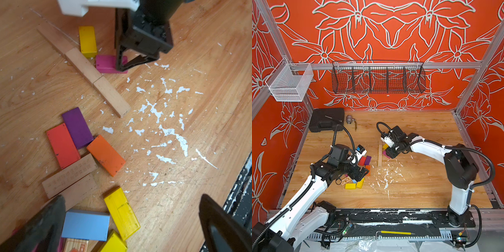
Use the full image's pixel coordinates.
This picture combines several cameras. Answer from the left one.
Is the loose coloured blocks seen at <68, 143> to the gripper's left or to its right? left
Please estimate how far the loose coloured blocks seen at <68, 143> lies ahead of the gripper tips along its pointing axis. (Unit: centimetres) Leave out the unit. 11.9
